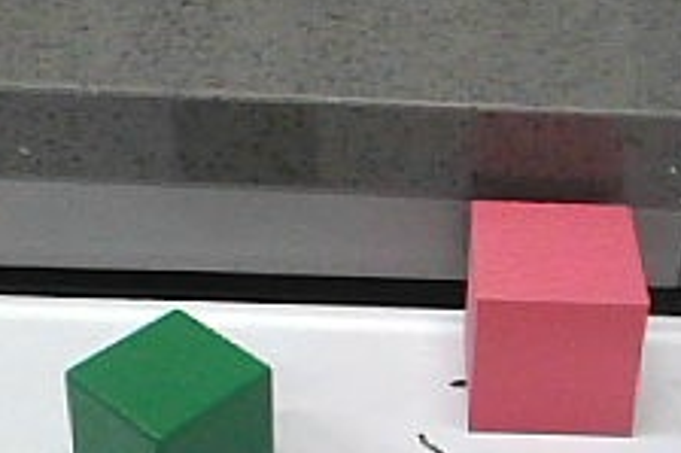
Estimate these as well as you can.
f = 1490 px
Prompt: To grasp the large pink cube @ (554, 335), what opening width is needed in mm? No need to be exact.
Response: 61 mm

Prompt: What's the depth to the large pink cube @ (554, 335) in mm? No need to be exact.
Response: 510 mm

